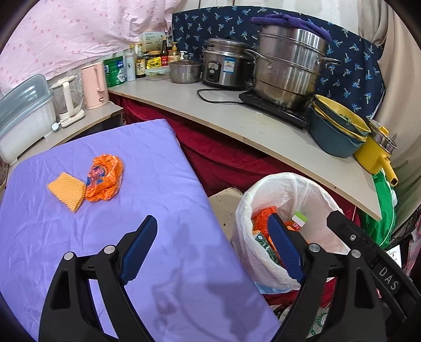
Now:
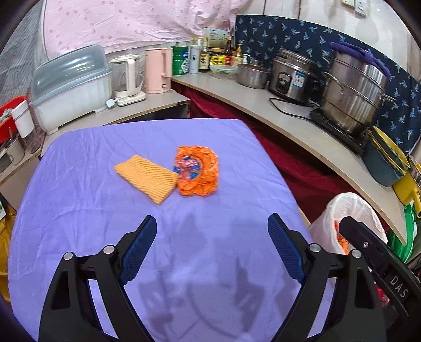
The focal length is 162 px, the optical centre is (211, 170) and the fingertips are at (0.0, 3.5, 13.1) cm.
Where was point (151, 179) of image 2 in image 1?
[70, 192]
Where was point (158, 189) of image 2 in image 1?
[73, 199]
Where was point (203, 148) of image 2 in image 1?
[107, 156]
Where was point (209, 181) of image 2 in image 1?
[108, 186]
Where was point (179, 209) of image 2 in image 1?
[88, 214]
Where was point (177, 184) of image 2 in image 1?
[85, 192]
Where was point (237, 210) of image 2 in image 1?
[134, 209]
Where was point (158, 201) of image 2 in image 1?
[73, 209]
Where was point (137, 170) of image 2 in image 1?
[62, 186]
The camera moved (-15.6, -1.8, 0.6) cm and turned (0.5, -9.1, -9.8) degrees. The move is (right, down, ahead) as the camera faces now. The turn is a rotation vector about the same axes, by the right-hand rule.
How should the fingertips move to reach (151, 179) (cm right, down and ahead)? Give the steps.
In image 1: (70, 192)
Lens distortion: too large to triangulate
Depth ≈ 29.3 cm
Right of the camera ≈ -11.4 cm
Down from the camera ≈ 1.7 cm
Offset = (right, down, depth) − fingertips = (-11.4, 1.7, 29.3) − (0.0, 3.5, 13.1) = (-11.4, -1.8, 16.2) cm
Between the fingers? no
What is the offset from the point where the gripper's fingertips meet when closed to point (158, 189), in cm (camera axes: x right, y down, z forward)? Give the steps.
In image 1: (73, 199)
Lens distortion: too large to triangulate
Depth ≈ 27.2 cm
Right of the camera ≈ -9.3 cm
Down from the camera ≈ 3.3 cm
Offset = (right, down, depth) − fingertips = (-9.3, 3.3, 27.2) − (0.0, 3.5, 13.1) = (-9.3, -0.2, 14.1) cm
Between the fingers? no
